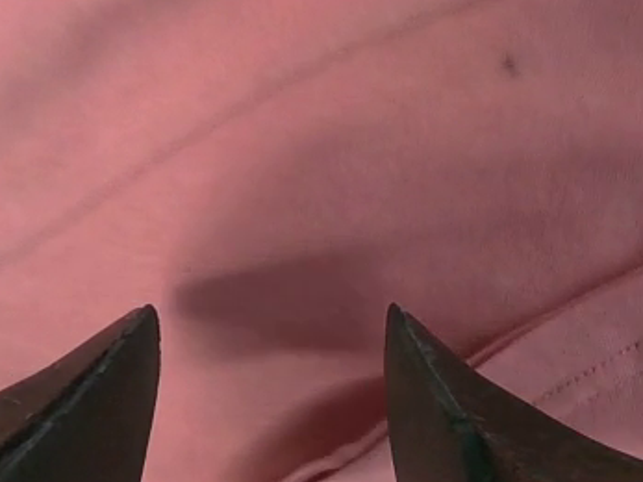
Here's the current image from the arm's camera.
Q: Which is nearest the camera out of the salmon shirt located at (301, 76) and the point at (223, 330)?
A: the salmon shirt located at (301, 76)
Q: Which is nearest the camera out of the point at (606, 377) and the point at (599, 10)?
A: the point at (599, 10)
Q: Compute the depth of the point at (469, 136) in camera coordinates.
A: 15.1 centimeters
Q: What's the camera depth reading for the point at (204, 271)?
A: 16.6 centimeters
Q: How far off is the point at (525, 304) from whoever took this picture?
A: 16.5 centimeters
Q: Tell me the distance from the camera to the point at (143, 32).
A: 14.6 centimeters
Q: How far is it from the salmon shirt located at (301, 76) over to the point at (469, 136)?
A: 3.7 centimeters
